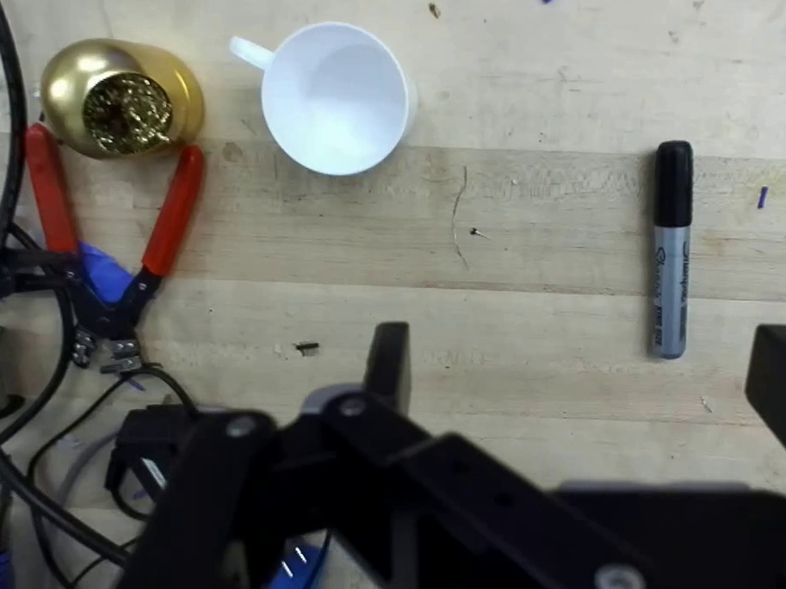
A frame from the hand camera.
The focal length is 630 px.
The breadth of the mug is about 71mm.
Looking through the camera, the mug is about 317mm away.
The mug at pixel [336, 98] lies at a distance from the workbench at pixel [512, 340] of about 196mm.
